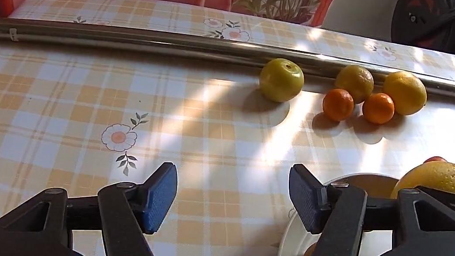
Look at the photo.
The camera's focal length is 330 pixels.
If each half of the frame held a separate inventory, which half's inventory, right or left, would be missing the small orange near (337, 103)? left
Should the camera pan left to bring the lemon near (405, 88) to the centre of the shot? no
